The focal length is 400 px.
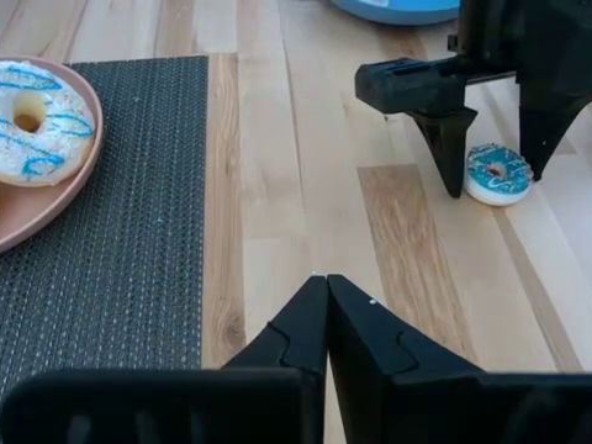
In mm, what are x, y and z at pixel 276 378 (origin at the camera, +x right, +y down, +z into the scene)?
(-2, 14, 35)

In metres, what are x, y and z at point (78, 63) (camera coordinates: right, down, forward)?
(-0.200, -0.145, 0.363)

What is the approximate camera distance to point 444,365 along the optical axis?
0.060 m

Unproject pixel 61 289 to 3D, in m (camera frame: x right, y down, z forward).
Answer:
(-0.148, 0.042, 0.248)

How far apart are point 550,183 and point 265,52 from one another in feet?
0.874

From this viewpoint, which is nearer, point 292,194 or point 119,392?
point 119,392

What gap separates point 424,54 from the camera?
14.87 inches

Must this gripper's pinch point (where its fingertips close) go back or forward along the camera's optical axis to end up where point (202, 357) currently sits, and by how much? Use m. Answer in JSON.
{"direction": "forward", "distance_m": 0.119}

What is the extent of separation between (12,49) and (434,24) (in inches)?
16.14

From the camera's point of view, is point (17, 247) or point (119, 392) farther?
point (17, 247)

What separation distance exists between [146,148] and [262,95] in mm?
107

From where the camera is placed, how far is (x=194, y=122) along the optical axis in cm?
32.5

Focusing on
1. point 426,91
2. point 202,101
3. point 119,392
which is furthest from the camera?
point 202,101

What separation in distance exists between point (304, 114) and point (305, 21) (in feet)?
0.436

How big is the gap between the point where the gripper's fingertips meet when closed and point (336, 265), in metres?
0.152

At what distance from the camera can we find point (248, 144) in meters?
0.314

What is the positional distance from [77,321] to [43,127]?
0.430ft

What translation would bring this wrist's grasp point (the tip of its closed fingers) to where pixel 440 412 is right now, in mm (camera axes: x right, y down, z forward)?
(6, 0, -68)

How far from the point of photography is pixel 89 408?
0.035 m

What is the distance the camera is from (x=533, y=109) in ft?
0.874

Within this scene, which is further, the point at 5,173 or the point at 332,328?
the point at 5,173

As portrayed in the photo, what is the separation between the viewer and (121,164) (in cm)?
30.1

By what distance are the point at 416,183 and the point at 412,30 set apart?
0.193 meters

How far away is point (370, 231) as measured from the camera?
275 millimetres

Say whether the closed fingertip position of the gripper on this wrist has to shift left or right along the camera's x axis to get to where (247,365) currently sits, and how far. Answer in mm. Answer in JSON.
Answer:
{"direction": "left", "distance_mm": 17}

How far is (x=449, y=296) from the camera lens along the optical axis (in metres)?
0.251

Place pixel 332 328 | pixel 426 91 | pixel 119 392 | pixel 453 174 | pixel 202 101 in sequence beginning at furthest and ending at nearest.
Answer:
pixel 202 101 → pixel 453 174 → pixel 426 91 → pixel 332 328 → pixel 119 392
